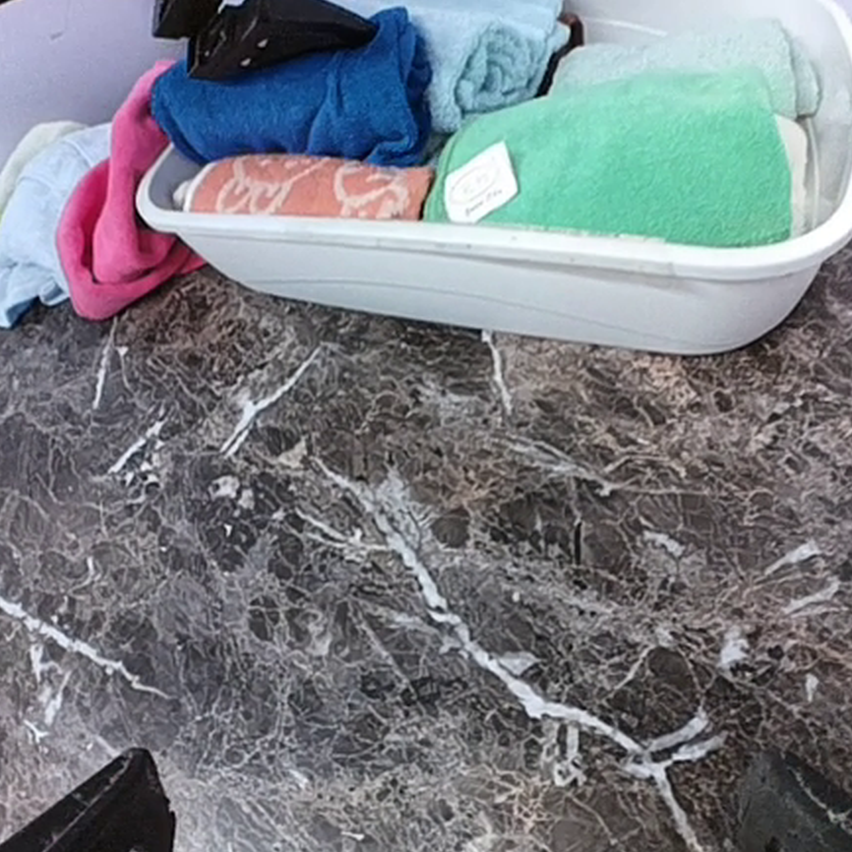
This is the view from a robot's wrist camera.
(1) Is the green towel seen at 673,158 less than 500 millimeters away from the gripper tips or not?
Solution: Yes
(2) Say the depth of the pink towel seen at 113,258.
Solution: 341 millimeters
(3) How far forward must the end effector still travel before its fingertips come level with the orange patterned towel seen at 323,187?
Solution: 255 millimeters
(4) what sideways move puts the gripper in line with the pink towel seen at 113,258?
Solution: 195 millimeters to the left
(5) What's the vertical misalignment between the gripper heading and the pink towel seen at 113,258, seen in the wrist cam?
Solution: 42 millimeters up
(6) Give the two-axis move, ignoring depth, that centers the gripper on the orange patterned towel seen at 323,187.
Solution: 61 millimeters to the left / 73 millimeters up
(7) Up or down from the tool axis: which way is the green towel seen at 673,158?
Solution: Up
